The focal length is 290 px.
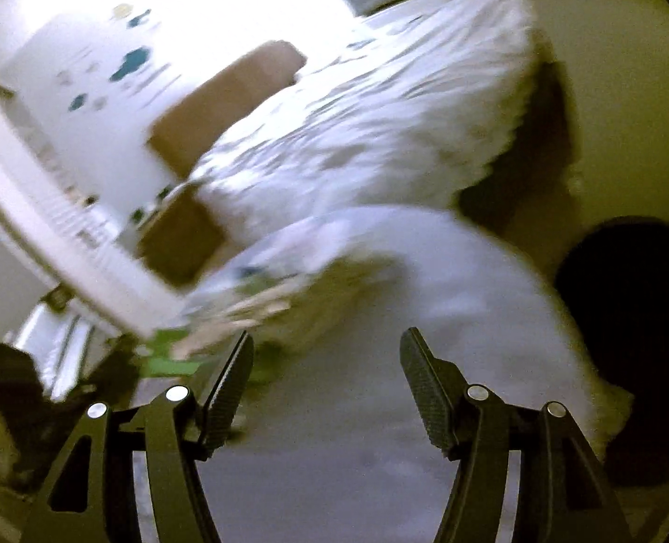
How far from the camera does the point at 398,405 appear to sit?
177mm

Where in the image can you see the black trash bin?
[641,310]

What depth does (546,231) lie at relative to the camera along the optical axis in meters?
0.683

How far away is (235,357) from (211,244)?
6.899ft

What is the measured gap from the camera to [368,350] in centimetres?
21.9

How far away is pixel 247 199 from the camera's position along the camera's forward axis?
78.7cm

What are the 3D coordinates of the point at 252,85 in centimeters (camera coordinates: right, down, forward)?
(-68.3, -157.9, 202.0)

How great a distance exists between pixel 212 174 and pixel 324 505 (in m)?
1.753

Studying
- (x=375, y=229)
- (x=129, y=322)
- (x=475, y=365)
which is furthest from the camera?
(x=129, y=322)

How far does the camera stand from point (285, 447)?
206mm

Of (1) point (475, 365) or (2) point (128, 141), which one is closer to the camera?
(1) point (475, 365)

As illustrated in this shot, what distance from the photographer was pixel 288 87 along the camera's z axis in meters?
2.036

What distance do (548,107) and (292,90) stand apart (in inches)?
71.58

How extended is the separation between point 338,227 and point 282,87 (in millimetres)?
2437

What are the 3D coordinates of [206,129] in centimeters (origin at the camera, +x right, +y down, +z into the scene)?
(-101.5, -112.9, 194.9)

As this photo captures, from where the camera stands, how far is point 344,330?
0.246 m

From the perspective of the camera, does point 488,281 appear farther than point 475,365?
Yes

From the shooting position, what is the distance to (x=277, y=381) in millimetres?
255

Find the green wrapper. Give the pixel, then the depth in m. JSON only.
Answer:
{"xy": [166, 357], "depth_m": 0.263}
